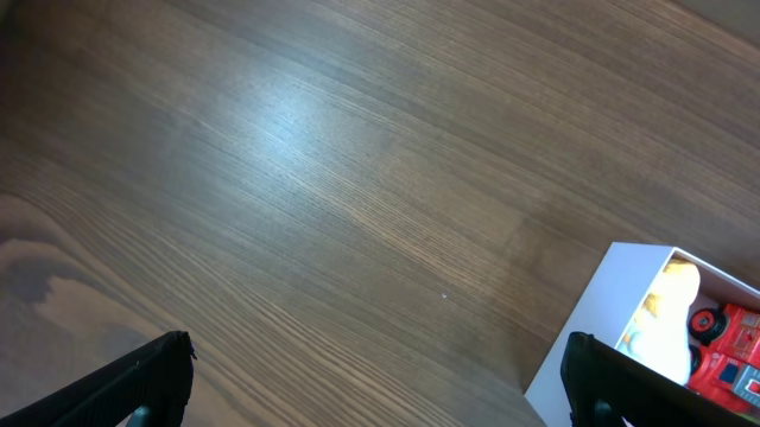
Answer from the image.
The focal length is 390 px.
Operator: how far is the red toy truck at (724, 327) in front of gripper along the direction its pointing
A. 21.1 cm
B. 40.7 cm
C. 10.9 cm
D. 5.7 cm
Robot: A
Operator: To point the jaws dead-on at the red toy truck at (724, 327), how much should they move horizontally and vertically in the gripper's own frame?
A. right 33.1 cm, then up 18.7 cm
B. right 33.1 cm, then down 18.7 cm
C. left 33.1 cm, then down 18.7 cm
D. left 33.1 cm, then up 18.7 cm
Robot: B
